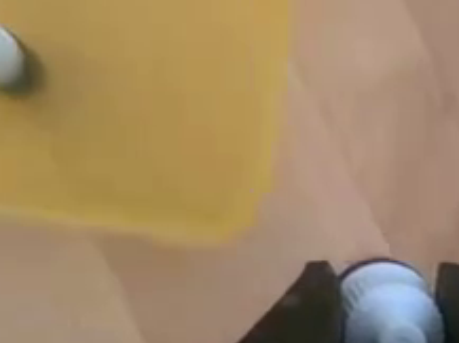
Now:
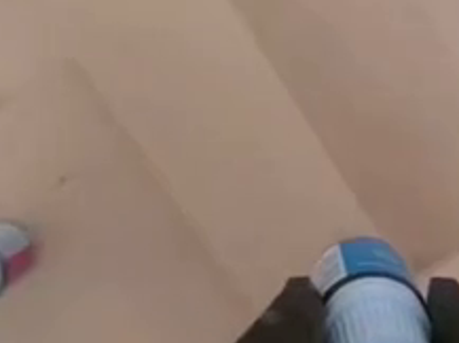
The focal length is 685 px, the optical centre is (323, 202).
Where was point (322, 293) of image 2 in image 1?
on the gripper
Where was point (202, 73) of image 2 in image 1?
out of view
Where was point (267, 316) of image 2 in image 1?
on the gripper
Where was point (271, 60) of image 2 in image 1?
out of view
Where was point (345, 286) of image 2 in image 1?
on the gripper
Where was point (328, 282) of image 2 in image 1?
on the gripper
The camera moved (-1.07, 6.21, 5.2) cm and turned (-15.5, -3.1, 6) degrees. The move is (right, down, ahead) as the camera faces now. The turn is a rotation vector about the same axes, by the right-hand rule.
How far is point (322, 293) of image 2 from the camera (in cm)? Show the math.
Same point in image 1: it moves with the camera, so can't triangulate
Depth ~ 9.7 cm
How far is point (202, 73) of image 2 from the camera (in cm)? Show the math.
Same point in image 1: out of view, so can't triangulate
Depth ~ 19.9 cm
